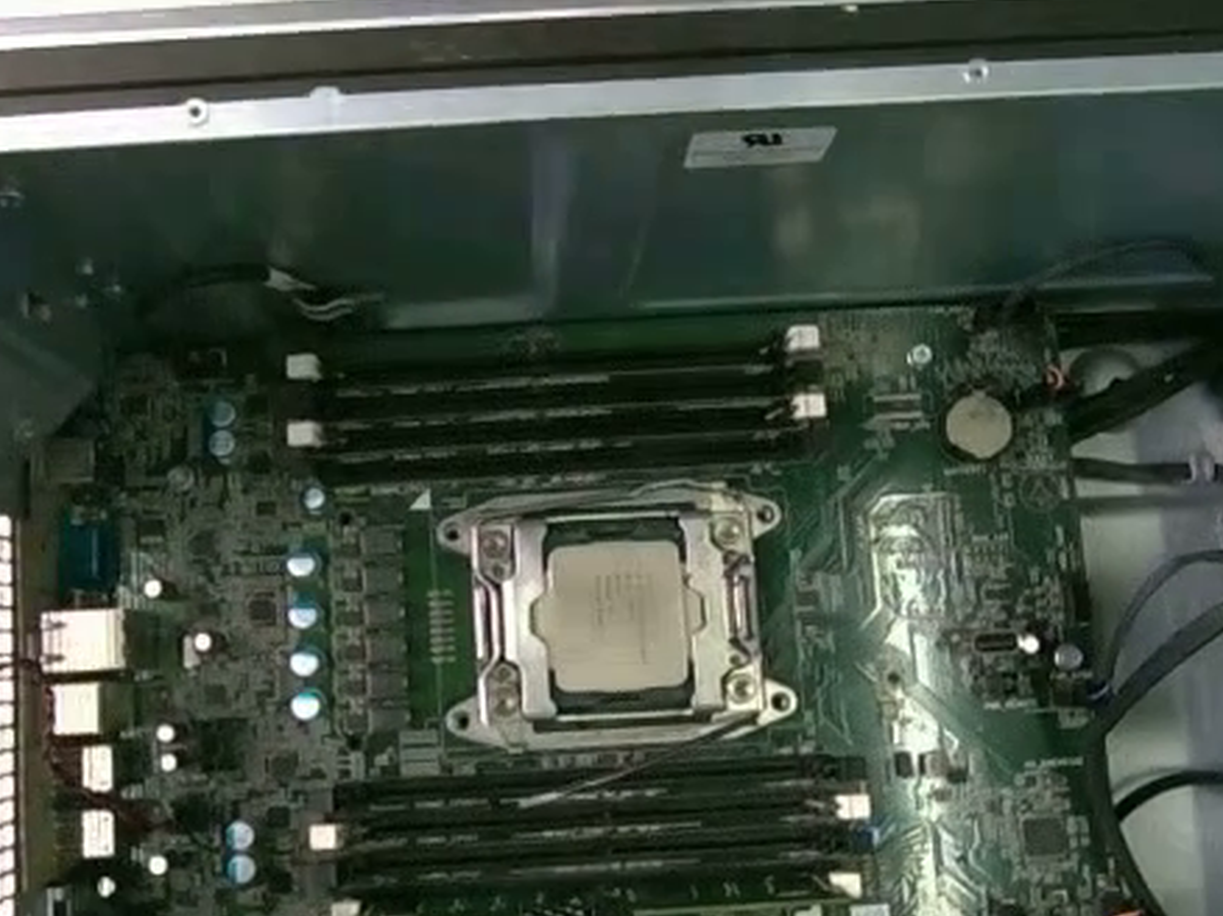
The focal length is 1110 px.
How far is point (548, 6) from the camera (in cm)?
37.7
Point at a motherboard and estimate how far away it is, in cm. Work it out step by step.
Pixel: (679, 621)
Opposite edges: (112, 740), (1080, 710)
Apparent span = √((1080 - 112)² + (740 - 710)²) = 968 px
Real span ≈ 28.5 cm
Distance from the camera = focal length · real span / apparent span = 1110 · 28.5 / 968 = 32.7 cm
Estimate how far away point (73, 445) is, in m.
0.312
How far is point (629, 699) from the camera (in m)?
0.323
